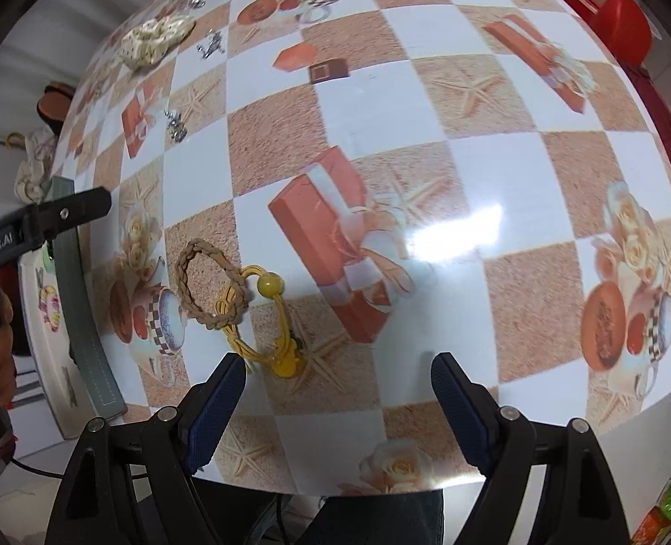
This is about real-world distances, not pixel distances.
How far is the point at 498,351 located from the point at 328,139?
0.148 m

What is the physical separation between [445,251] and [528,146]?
8.5 cm

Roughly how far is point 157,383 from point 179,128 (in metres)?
0.203

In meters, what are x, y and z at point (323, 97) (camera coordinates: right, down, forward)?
(-0.007, -0.108, 0.147)

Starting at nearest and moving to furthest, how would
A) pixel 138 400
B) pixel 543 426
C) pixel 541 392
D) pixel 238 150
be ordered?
pixel 543 426
pixel 541 392
pixel 238 150
pixel 138 400

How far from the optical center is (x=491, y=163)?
0.407 ft

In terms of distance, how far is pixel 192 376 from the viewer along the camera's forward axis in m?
0.163

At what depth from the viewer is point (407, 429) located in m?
0.129

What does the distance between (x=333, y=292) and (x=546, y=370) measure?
12.8 centimetres

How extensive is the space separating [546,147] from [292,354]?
189 mm

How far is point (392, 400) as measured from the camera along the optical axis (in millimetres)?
133

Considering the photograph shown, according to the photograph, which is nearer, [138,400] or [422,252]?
[422,252]

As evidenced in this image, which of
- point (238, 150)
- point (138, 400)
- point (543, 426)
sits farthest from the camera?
point (138, 400)

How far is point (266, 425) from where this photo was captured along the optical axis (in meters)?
0.148

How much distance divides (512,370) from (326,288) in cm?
11.0

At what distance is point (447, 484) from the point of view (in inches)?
4.76

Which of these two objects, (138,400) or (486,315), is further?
(138,400)

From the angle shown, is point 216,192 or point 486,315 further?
point 216,192

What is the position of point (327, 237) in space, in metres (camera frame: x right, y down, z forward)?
(-0.004, -0.018, 0.144)

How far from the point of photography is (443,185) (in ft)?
0.428

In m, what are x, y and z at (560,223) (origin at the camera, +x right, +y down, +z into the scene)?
(0.124, -0.029, 0.114)

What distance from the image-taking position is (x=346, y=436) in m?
0.137

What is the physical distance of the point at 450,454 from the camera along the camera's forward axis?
0.402ft
